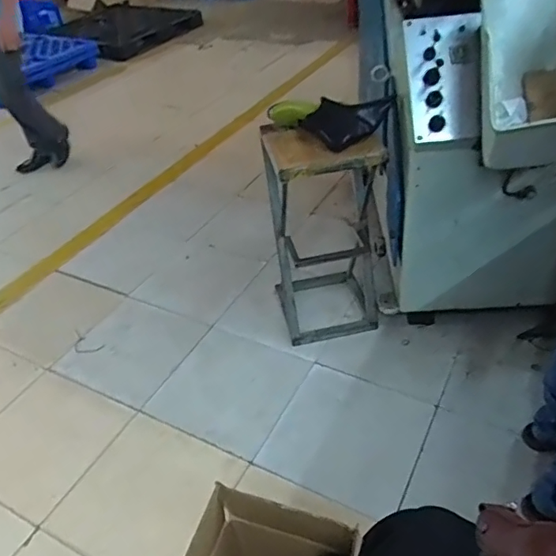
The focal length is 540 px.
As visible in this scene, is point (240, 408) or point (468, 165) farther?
point (240, 408)

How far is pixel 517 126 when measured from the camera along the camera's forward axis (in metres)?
1.127

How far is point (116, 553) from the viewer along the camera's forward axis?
140.6 cm

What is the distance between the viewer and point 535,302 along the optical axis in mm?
1705

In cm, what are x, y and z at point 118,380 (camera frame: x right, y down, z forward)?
(-53.8, 34.6, 181.4)

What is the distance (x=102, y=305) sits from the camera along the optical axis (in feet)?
6.832

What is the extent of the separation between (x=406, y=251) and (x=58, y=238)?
164.0 centimetres

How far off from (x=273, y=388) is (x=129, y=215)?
1.062 meters

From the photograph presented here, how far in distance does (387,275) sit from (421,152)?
0.594m

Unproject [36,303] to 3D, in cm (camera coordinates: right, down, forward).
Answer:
(-93.2, 9.9, 207.2)

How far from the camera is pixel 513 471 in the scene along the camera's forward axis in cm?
140.2

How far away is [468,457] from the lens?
4.802ft

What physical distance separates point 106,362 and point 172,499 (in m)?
0.562

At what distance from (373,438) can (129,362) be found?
0.849 metres

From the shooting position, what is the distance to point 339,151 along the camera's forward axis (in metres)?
1.401

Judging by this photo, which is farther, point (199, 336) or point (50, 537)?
point (199, 336)

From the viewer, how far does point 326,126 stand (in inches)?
56.96

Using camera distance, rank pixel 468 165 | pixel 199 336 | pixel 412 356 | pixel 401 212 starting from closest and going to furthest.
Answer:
1. pixel 468 165
2. pixel 401 212
3. pixel 412 356
4. pixel 199 336

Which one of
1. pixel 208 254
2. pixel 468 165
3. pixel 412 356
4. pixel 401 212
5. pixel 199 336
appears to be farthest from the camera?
pixel 208 254

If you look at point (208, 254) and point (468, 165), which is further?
point (208, 254)

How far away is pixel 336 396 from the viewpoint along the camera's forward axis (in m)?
1.644

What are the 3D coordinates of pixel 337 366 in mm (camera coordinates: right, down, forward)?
(192, 284, 1729)

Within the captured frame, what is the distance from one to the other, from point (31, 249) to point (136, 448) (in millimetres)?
1282
